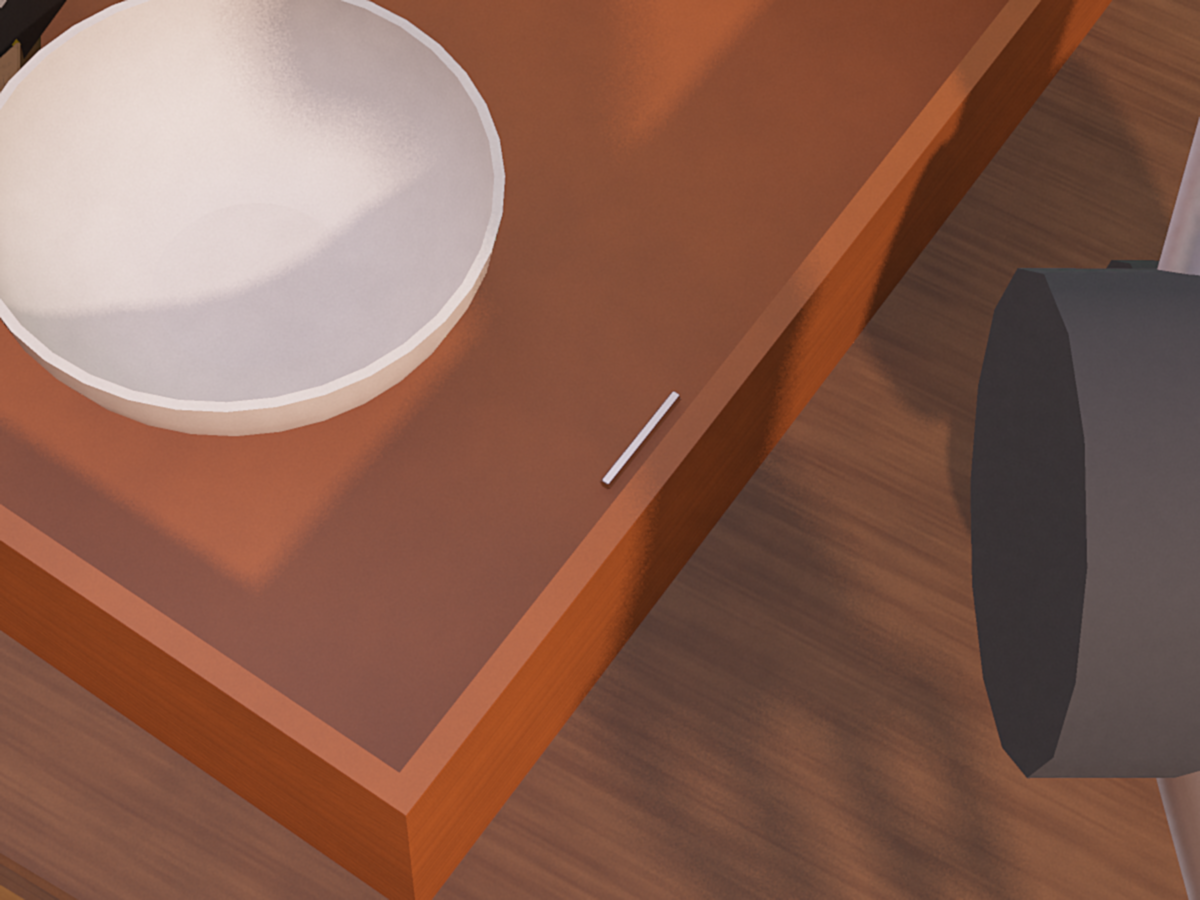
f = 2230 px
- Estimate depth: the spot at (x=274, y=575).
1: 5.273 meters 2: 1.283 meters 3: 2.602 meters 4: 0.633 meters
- 4
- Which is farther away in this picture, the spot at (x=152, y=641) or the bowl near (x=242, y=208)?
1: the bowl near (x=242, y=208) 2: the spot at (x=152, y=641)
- 1
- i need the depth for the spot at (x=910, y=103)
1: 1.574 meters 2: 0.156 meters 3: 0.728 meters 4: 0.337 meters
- 3
